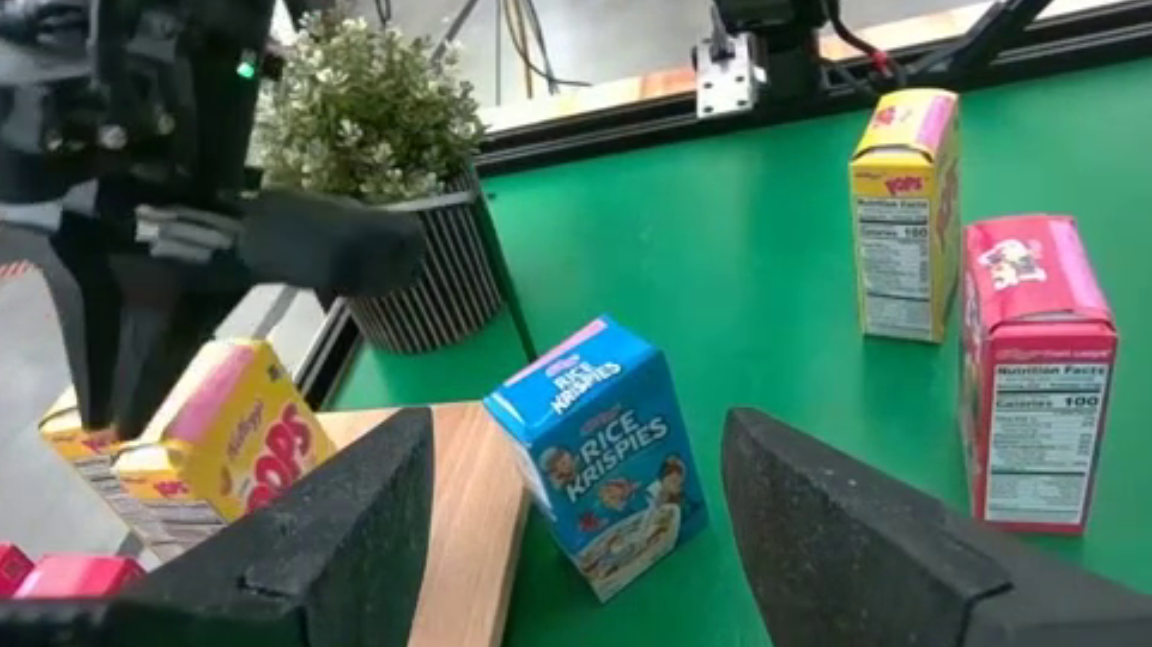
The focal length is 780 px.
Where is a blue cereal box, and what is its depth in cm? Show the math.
Position in the image: (585, 408)
Opposite edges: (535, 496), (679, 414)
Span in pixels = sqrt((679 - 535)^2 + (496 - 414)^2) = 166 px
Actual span: about 7.5 cm
Distance = focal length * actual span / span in pixels = 780 * 7.5 / 166 = 35.2 cm
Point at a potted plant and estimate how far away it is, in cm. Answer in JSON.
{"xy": [367, 137], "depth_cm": 49.0}
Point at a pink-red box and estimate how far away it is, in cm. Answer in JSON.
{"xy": [68, 576], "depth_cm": 26.1}
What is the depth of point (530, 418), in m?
0.319
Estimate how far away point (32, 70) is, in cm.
19.5
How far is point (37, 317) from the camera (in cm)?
292.6
